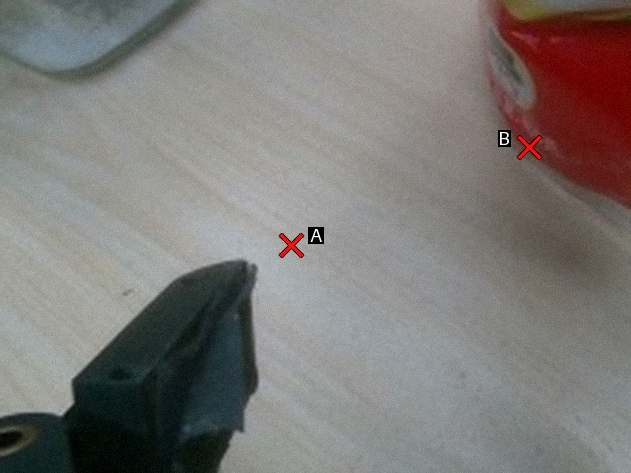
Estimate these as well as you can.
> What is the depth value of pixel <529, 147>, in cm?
15.7 cm.
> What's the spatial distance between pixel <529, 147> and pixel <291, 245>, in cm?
6.7 cm.
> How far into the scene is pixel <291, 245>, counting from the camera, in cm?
16.4 cm.
